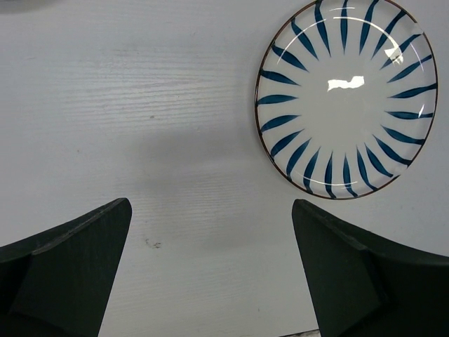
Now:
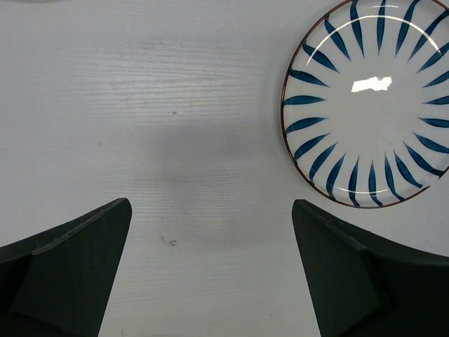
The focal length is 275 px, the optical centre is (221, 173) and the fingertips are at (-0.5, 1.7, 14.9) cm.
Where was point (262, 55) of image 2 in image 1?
[234, 57]
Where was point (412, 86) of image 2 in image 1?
[377, 81]
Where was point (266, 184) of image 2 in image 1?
[245, 183]
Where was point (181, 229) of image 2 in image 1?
[165, 231]
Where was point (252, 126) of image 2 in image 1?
[229, 126]
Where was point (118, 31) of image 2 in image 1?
[91, 40]
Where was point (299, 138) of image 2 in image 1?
[274, 136]
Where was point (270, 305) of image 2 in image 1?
[257, 300]
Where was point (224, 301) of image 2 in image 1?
[212, 300]
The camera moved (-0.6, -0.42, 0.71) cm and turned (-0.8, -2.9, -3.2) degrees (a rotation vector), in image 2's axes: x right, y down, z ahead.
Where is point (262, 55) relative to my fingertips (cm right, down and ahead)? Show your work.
In image 1: (234, 57)
Lens distortion: small
With the camera's turn undone = (234, 57) rotated by (0.8, 2.9, 3.2) degrees = (255, 53)
Disparity in x = 255 − 262 = -7 px, too small to triangulate
Depth by eye ≈ 25.0 cm
Right of the camera = (x − centre x) × depth ÷ focal length = (262 − 221) × 25.0 ÷ 275 = 3.7 cm
Down from the camera = (y − centre y) × depth ÷ focal length = (55 − 173) × 25.0 ÷ 275 = -10.7 cm
From the fingertips = (right, down, depth) − fingertips = (3.7, -10.7, 25.0) − (-0.5, 1.7, 14.9) = (4.2, -12.4, 10.1) cm
Would closing now pinch that exact spot? no
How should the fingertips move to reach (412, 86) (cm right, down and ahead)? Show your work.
In image 1: (377, 81)
Lens distortion: small, but there's too little parallax to triangulate reliably
Depth by eye ≈ 26.8 cm
Right of the camera ≈ 18.8 cm
Down from the camera ≈ -8.6 cm
From the fingertips = (right, down, depth) − fingertips = (18.8, -8.6, 26.8) − (-0.5, 1.7, 14.9) = (19.3, -10.3, 11.9) cm
Would closing now pinch that exact spot? no
